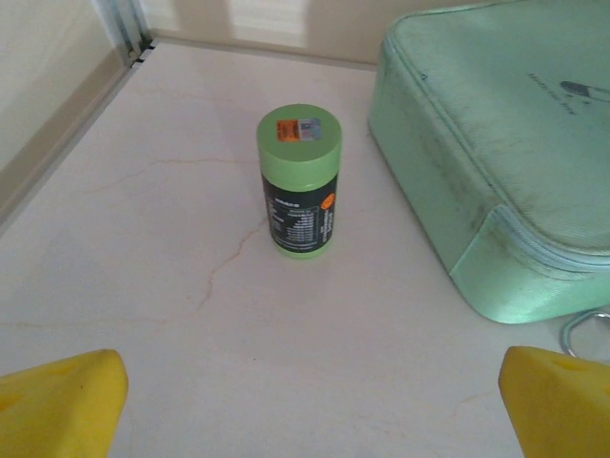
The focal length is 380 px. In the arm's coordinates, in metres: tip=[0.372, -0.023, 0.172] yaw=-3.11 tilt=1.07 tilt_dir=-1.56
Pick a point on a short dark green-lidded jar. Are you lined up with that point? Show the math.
Short dark green-lidded jar: at (300, 182)
Going straight down, the gripper lands at: (303, 441)
Gap right in the picture ≈ -0.003 m
Gap up in the picture ≈ 0.121 m
Picture right, in the arm's axes = (cos(yaw), sin(yaw)) = (cos(-3.11), sin(-3.11)) = (-1.000, -0.032)
Picture up, in the arm's axes = (-sin(yaw), cos(yaw)) = (0.032, -1.000)
Move = gap right × picture right + gap up × picture up = -0.003 × (-1.000, -0.032) + 0.121 × (0.032, -1.000) = (0.007, -0.121) m
Goal = tip + move = (0.372, -0.023) + (0.007, -0.121) = (0.379, -0.144) m
Length of the move = √(0.007² + (-0.121)²) = 0.121 m
Lined up (within 0.02 m)? 0.121 ≥ 0.02, so no
